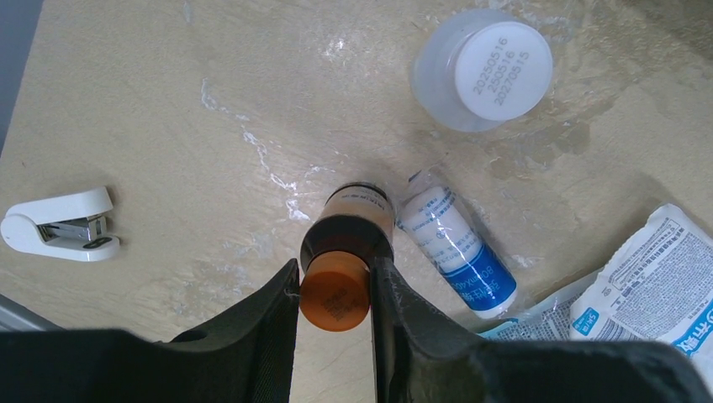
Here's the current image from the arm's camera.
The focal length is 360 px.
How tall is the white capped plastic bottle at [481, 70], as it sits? Approximately 10 cm
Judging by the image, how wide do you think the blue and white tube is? Approximately 3 cm
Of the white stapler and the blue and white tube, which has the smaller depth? The blue and white tube
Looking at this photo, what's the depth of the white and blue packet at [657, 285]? Approximately 20 cm
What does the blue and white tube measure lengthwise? Approximately 8 cm
